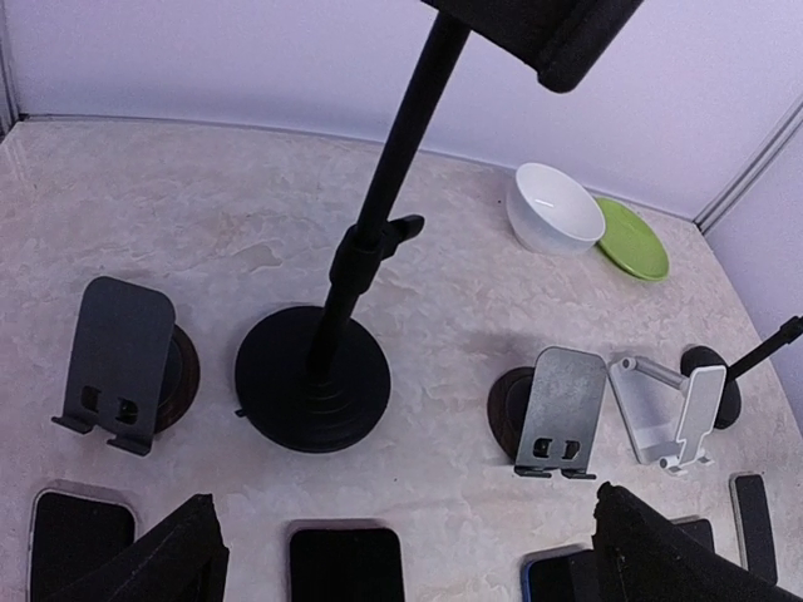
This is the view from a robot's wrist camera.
Query: How far forward of the tool tip is the black phone @ (79, 532), along the tool axis, in millimeters?
Result: 48 mm.
Query: is the black phone @ (79, 532) on the gripper's right side
Write 1 for yes and 0 for no.
Result: 0
Query: In image space from the wrist cam, does the gripper go up or down toward the black phone @ (79, 532)?
Result: Down.
Query: camera to the small silver stand @ (659, 438) distance pls
(in millimeters)
Result: 380 mm.
Query: left or right for the small silver stand @ (659, 438)
Result: Right.
